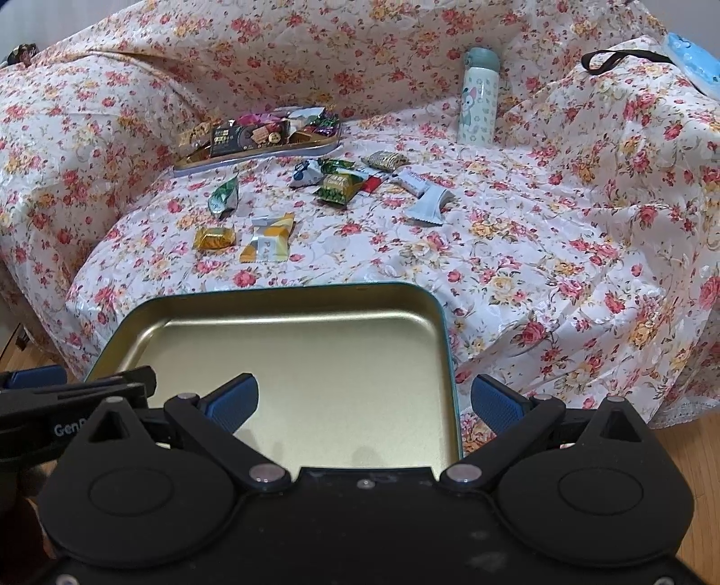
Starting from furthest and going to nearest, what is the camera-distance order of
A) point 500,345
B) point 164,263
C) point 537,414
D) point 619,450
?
point 164,263 > point 500,345 > point 537,414 > point 619,450

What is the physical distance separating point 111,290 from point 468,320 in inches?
15.59

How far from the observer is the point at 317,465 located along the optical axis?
0.661ft

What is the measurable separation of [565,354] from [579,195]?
9.35 inches

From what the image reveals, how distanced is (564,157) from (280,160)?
0.447 meters

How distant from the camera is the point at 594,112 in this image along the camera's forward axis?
345 millimetres

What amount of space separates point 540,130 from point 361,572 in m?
0.608

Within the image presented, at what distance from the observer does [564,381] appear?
28.8cm

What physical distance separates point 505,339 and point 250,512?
0.862 ft

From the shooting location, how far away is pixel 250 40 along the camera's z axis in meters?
0.459

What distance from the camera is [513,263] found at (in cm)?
31.6

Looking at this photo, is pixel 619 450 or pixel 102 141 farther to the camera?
pixel 102 141

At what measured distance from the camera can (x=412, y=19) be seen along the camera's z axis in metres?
0.426

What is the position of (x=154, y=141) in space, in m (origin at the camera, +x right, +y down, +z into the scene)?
(-0.410, -0.296, 0.498)

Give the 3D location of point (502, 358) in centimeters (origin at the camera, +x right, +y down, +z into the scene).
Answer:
(11.8, 5.5, 27.6)

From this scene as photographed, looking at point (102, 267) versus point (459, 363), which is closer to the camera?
point (459, 363)

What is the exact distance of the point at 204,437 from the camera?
2.54 inches

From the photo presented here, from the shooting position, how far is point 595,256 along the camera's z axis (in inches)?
11.99

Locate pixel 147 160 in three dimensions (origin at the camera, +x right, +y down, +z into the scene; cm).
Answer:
(-42.4, -25.9, 50.5)

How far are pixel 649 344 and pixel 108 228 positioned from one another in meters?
0.770

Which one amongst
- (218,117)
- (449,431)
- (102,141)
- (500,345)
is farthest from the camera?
(218,117)

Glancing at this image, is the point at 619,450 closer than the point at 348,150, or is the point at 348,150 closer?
the point at 619,450

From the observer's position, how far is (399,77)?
547 millimetres
